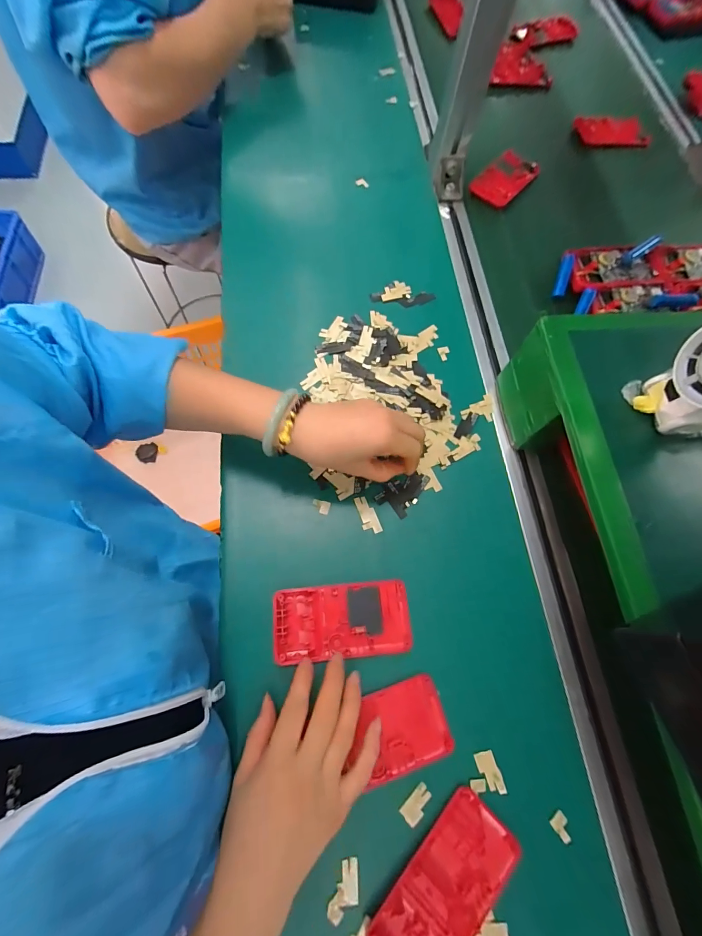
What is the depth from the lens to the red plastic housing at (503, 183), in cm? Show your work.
Edge pixels: (488, 206), (535, 162)
Actual size across the line of sight ≈ 9.4 cm
Size in the image = sqrt((535 - 488)^2 + (206 - 162)^2) = 64 px
Focal length ≈ 380 px
Depth = focal length * actual size / size in the image = 380 * 9.4 / 64 = 55.8 cm
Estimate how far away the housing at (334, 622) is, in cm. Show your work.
Edge pixels: (272, 629), (409, 614)
Actual size across the line of sight ≈ 12.5 cm
Size in the image = sqrt((409 - 272)^2 + (629 - 614)^2) = 138 px
Depth = focal length * actual size / size in the image = 380 * 12.5 / 138 = 34.4 cm
